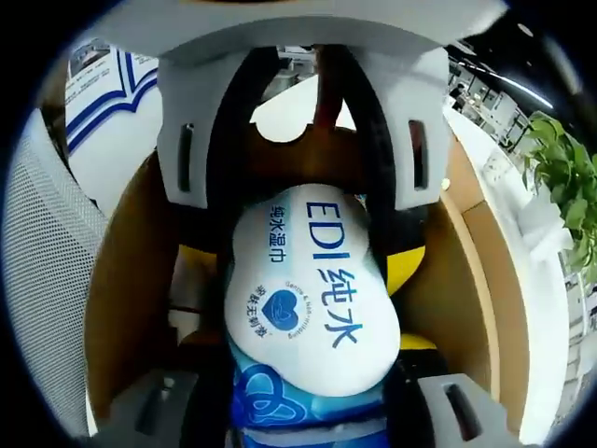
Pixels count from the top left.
Which is further into the scene, the spot at (321, 239) or the spot at (394, 366)? Answer: The spot at (321, 239) is the farther one.
How far are the spot at (238, 360) and the spot at (388, 301) from each other, in centimetres? Answer: My estimate is 6.8 cm.
What's the distance to the spot at (238, 360) from the camera position, in centimetres? Answer: About 6.5 cm from the camera.
How far does the camera sit from the spot at (388, 301), in centimetres? Answer: It's roughly 7.9 cm from the lens.
